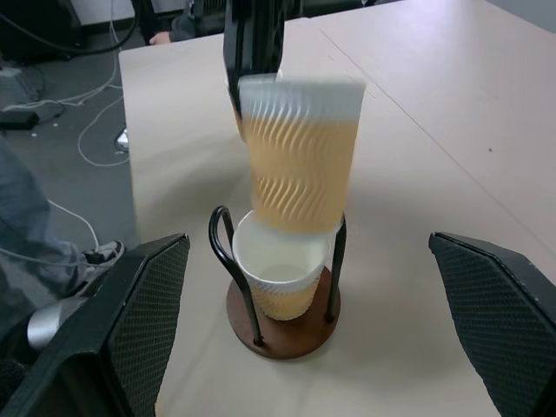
Query: Is the top cup less broad than 10 centimetres? (Y/N)
Result: Y.
Query: To end up at the top cup, does the holder seen at (290, 339) have to move farther from the camera or closer to it?
Result: closer
Query: Is the holder seen at (290, 339) located up or down from the top cup, as seen in the picture?
Result: down
